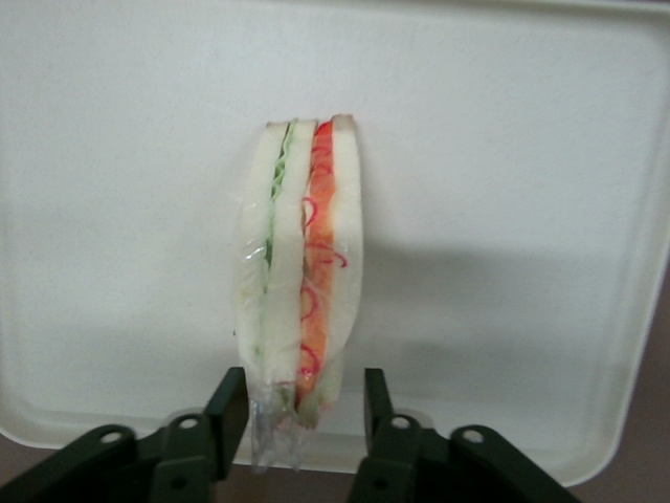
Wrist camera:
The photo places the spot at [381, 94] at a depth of 0.207 m.
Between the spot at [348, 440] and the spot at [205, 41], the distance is 0.239 m.
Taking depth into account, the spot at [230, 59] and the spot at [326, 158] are 0.077 m apart.
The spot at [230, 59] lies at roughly 0.205 m from the camera.
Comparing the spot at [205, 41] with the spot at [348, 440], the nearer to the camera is the spot at [205, 41].
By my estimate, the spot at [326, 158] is 0.184 m from the camera.
